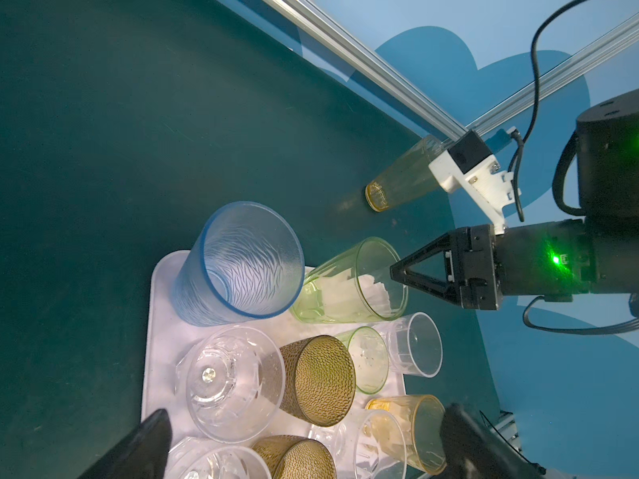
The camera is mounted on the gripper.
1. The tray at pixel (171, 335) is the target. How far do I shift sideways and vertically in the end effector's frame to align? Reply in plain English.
It's 0.131 m to the left and 0.091 m down.
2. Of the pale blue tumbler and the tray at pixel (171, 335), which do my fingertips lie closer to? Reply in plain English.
The pale blue tumbler sits closer.
